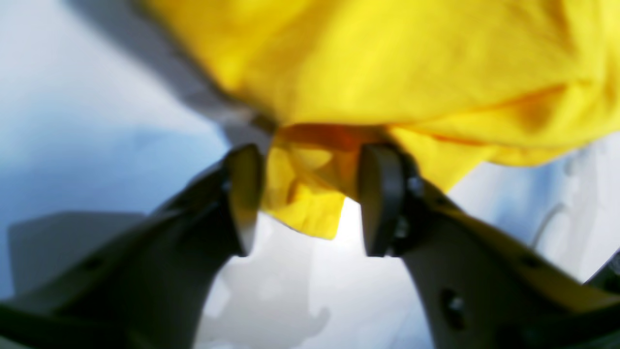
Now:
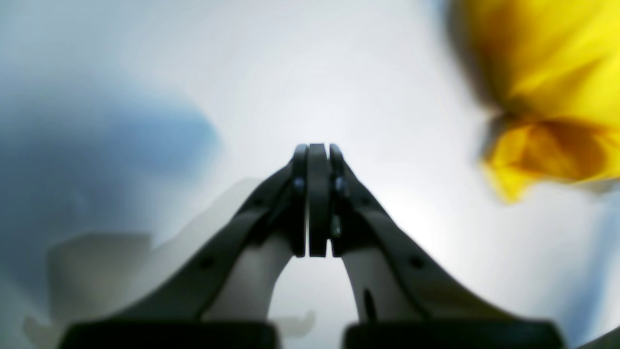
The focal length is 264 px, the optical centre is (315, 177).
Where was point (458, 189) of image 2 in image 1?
[297, 253]
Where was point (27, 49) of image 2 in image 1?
out of view
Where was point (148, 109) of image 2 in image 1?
out of view
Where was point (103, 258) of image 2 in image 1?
out of view
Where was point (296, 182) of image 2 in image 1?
on the gripper
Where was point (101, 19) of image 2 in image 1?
out of view
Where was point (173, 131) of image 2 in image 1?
out of view
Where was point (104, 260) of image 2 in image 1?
out of view
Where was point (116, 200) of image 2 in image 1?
out of view
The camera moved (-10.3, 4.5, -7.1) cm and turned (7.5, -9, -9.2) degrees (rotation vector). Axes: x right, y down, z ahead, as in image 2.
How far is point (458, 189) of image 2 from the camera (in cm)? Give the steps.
In image 1: (297, 253)
Lens distortion: small
With the camera's turn undone = (297, 253) rotated by (-7.5, 9, 9.2) degrees = (323, 291)
Parallax in x = 323 - 458 = -135 px
Pixels from centre = 323 - 315 = 8 px
Depth = (focal length * move right - pixels from centre * move ahead) / parallax = (264 * (-10.3) - 8 * (-7.1)) / (-135) = (-2719.2 - (-56.8)) / (-135) = -2662.4 / (-135) = 19.7 cm
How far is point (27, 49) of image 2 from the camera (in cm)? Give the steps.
In image 1: out of view, so can't triangulate
Depth: about 12.9 cm
